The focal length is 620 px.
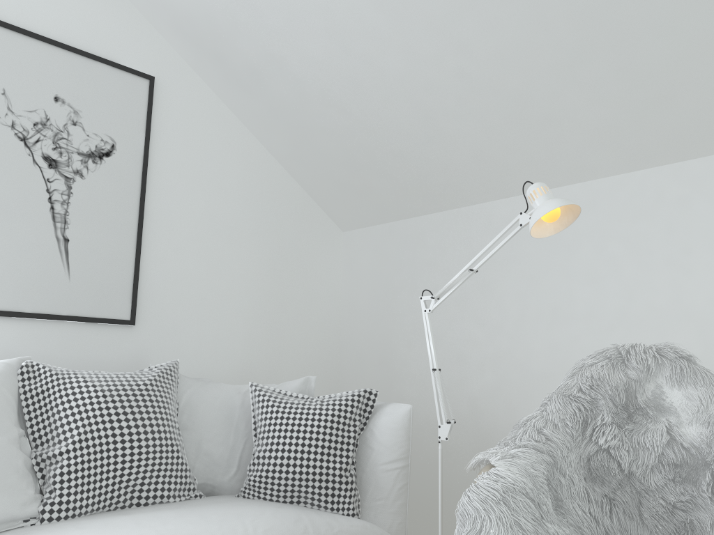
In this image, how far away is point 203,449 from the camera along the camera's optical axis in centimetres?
209

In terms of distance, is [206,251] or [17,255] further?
[206,251]

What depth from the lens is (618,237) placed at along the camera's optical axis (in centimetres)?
230

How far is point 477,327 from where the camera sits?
269 centimetres

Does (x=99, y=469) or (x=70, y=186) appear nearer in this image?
(x=99, y=469)

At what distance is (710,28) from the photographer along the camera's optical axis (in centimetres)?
178

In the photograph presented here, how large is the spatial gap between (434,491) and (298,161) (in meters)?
1.67

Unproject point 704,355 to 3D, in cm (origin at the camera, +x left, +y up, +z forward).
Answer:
(-115, -29, 204)

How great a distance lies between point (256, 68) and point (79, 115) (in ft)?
2.44

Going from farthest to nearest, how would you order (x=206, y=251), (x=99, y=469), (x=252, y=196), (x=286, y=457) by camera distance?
(x=252, y=196) → (x=206, y=251) → (x=286, y=457) → (x=99, y=469)

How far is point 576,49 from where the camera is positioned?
2.00 metres

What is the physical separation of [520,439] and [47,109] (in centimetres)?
205

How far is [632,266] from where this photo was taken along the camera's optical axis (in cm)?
225

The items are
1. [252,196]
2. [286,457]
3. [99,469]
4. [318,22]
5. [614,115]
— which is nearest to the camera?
[99,469]

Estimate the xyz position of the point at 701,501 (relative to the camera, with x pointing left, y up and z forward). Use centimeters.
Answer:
(-80, -54, 143)

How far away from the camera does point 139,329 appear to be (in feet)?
8.26

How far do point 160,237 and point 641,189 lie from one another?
1.92 meters

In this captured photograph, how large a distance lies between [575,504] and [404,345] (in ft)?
5.09

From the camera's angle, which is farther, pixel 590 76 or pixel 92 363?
pixel 92 363

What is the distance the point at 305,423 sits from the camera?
203 centimetres

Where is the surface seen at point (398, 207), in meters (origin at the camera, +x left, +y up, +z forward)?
(-0.20, 0.29, 3.02)

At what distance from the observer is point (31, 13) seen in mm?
2344

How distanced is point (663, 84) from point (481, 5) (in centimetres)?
63
